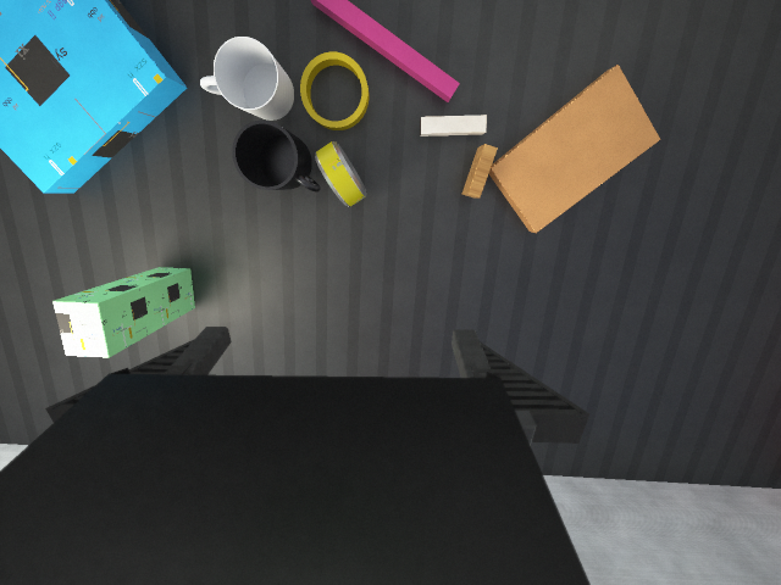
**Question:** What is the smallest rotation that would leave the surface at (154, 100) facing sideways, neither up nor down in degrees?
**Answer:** 0

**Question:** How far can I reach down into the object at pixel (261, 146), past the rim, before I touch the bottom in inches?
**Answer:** 3.1

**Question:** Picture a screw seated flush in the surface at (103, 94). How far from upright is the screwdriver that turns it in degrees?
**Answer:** 0

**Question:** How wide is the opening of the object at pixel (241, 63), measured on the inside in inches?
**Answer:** 3.0

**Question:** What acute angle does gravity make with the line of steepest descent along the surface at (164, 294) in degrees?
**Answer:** 0

